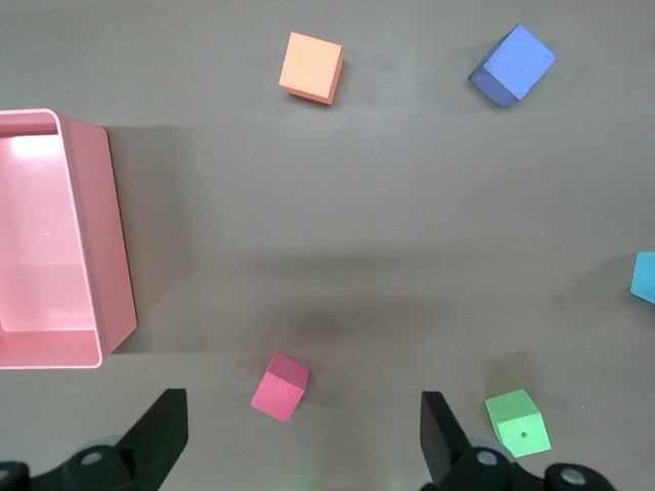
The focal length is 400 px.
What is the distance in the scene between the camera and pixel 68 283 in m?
0.59

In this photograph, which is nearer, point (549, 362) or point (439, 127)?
point (439, 127)

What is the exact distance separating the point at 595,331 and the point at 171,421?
61.4cm

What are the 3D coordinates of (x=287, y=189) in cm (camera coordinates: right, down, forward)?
(-6.0, -8.3, 55.0)

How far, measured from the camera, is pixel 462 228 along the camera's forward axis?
54.7 centimetres

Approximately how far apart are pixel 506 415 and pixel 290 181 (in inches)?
17.51

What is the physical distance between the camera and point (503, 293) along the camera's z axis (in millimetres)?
562

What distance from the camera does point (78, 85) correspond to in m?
0.54

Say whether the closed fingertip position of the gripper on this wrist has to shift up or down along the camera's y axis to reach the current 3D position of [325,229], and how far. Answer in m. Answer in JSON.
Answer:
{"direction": "up", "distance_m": 0.091}

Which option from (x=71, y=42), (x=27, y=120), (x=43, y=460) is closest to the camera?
(x=27, y=120)

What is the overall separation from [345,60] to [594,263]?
0.44 m

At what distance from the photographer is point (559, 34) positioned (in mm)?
488

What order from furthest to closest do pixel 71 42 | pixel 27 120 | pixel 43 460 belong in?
1. pixel 43 460
2. pixel 71 42
3. pixel 27 120

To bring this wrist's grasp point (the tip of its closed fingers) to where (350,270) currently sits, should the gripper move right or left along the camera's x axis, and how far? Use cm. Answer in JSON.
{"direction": "right", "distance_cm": 3.9}

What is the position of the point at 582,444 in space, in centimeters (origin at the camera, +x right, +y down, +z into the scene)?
(38.7, 29.9, 60.4)

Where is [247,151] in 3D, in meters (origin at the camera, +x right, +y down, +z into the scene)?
(-0.114, -0.134, 0.543)

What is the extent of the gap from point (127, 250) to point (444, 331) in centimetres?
48.2

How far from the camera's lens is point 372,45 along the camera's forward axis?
505 mm

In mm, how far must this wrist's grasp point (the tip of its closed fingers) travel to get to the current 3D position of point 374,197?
410

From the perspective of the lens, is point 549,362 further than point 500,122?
Yes

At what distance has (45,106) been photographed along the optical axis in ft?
1.79

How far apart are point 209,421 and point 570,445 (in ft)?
1.86

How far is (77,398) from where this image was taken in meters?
0.64

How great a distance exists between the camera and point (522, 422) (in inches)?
21.08

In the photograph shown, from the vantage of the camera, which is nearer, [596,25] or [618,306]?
[596,25]

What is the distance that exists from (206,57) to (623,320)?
0.68 metres

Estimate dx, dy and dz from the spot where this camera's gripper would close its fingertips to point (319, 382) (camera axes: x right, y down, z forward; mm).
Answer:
(-6, 141, 445)
